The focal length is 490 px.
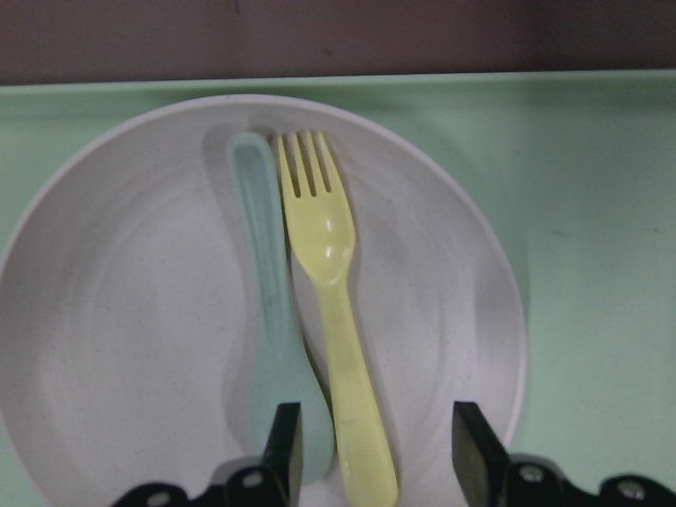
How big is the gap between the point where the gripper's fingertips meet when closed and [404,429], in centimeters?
6.1

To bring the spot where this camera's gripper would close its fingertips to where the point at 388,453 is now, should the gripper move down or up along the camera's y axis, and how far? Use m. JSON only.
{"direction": "down", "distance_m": 0.025}

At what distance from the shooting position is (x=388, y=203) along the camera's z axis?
7.67 inches

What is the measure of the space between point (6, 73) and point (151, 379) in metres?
0.133

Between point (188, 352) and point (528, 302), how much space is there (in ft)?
0.478

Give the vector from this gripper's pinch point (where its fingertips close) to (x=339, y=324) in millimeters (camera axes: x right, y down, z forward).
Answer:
(-13, -31, 33)

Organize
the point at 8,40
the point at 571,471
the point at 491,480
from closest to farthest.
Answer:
1. the point at 491,480
2. the point at 8,40
3. the point at 571,471

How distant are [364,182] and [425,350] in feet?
0.251

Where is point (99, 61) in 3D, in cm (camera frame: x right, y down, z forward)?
(-9.4, -7.3, 18.7)

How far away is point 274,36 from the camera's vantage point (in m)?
0.189

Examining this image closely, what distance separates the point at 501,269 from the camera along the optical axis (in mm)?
182

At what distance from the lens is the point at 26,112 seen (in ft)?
0.612

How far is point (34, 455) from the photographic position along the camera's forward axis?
190 millimetres

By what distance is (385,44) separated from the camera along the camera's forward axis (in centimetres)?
19.1

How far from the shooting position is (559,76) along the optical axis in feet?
0.629

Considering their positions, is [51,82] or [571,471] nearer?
[51,82]

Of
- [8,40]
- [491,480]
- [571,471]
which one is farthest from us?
[571,471]

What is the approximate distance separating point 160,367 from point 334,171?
4.29 inches

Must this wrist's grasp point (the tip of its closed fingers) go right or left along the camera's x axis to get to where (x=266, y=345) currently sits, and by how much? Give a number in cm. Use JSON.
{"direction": "left", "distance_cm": 4.2}

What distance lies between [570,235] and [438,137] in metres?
0.070

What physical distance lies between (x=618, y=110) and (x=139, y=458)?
248 millimetres

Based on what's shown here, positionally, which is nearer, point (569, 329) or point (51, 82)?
point (51, 82)

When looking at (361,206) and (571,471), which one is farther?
(571,471)

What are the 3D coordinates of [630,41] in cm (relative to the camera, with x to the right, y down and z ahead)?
(11.5, -8.4, 19.5)

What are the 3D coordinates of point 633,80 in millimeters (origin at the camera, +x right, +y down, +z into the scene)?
(116, -68, 195)

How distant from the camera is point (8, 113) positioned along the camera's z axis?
18.6 cm

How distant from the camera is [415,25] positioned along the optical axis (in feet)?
0.626
